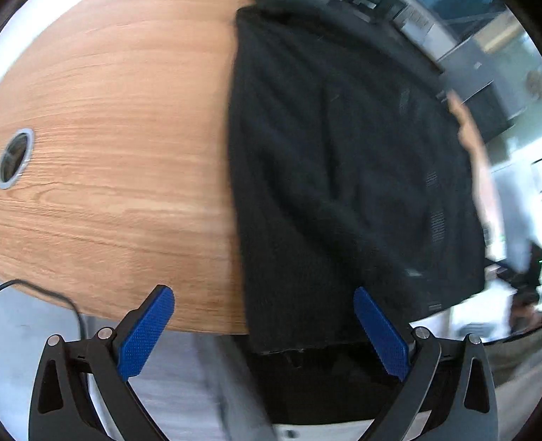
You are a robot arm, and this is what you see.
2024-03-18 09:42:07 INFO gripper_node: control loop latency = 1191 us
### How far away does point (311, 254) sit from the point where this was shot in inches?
approximately 5.5in

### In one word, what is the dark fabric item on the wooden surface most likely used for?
Clothing

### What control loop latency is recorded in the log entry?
1191 us

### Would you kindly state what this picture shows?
The picture shows a gripper with blue-padded fingers positioned near a dark piece of fabric draped over a wooden surface.

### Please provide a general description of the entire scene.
A dark piece of fabric, which appears to be a garment, lies on a wooden surface and hangs slightly over its edge. Two gripper fingers with blue pads are visible at the bottom of the view. A grey floor lies below the surface, and the background at the right is blurred.

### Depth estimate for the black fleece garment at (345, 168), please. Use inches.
approximately 6.5in

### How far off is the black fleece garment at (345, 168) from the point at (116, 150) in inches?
approximately 7.1in

